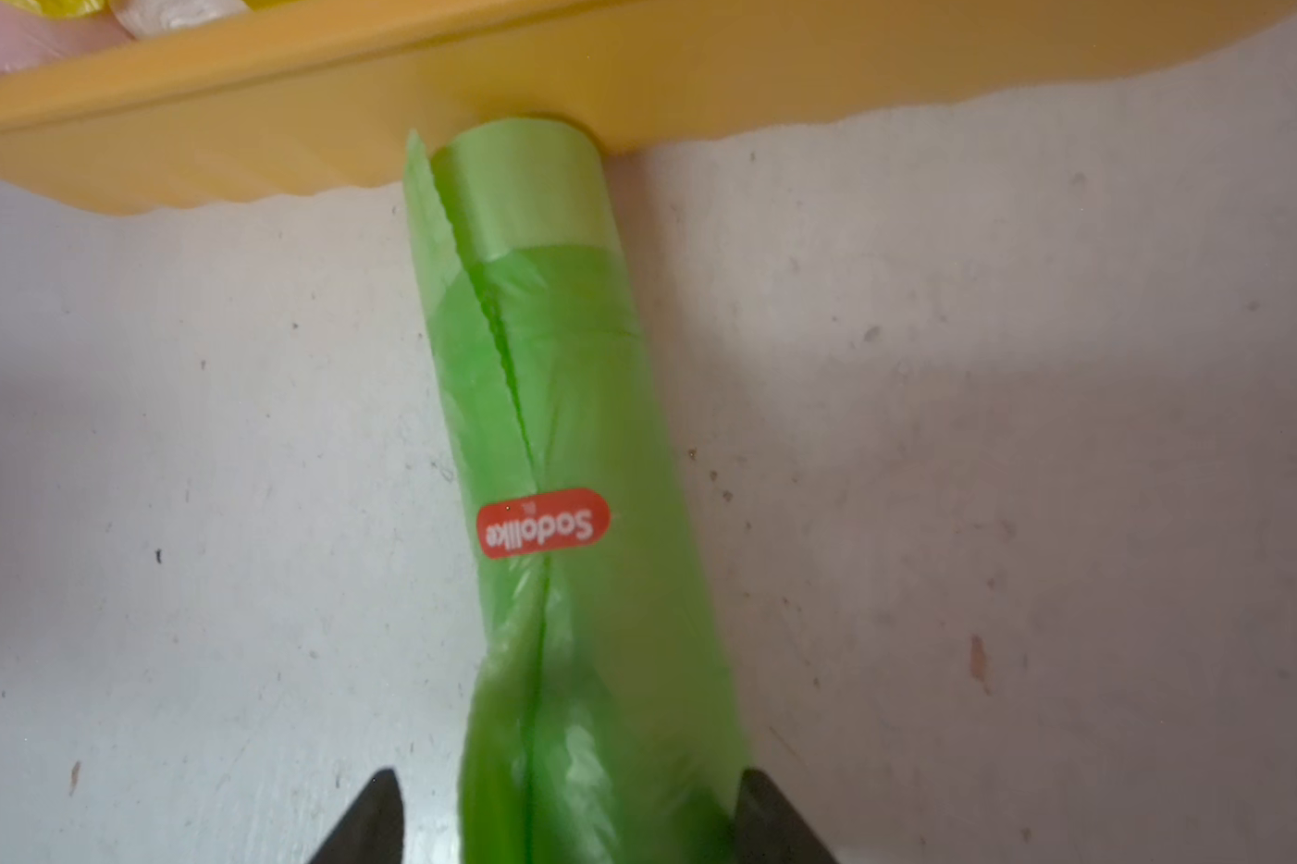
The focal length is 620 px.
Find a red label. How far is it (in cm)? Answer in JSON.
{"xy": [560, 519], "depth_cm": 10.9}
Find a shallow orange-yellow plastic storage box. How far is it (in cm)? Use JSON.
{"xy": [677, 18], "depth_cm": 9.2}
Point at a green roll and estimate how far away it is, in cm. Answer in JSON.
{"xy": [603, 743], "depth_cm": 10.1}
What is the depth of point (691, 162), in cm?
14.8
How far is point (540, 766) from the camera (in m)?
0.103
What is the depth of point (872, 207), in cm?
13.3
